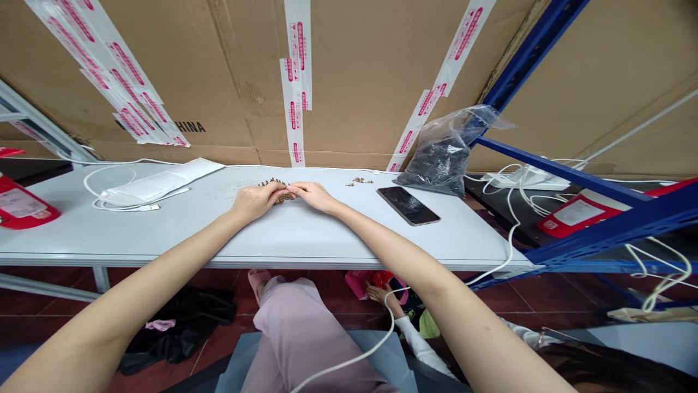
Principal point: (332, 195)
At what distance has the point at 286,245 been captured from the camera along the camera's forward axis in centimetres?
29.3

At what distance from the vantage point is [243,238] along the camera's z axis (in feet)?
0.99

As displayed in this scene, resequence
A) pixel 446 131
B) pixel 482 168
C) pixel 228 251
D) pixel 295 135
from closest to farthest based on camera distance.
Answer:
pixel 228 251 → pixel 446 131 → pixel 295 135 → pixel 482 168

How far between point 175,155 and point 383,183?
64.5 cm

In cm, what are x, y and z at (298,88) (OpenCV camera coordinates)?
(-7.9, -32.8, 39.5)

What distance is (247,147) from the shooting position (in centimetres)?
52.6

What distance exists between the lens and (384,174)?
0.54 meters

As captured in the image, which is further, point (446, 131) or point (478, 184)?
point (478, 184)

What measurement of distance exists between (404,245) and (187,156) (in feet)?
2.21

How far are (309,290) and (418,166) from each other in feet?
1.75

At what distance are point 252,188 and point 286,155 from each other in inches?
11.11

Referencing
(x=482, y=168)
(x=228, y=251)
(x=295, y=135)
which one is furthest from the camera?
(x=482, y=168)

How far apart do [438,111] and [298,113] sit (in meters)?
0.36

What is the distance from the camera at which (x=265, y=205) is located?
313 mm

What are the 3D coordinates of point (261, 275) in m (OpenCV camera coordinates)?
(-0.332, 0.490, 0.799)

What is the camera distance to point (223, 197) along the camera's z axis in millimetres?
417

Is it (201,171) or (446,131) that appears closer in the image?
(446,131)

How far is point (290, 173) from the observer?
525 mm

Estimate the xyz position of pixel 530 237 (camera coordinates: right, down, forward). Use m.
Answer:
(0.413, 0.114, 0.355)

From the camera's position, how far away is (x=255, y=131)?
48.1cm

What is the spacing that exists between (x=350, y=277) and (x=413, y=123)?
927 mm

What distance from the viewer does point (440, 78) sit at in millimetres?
382

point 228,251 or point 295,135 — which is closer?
point 228,251
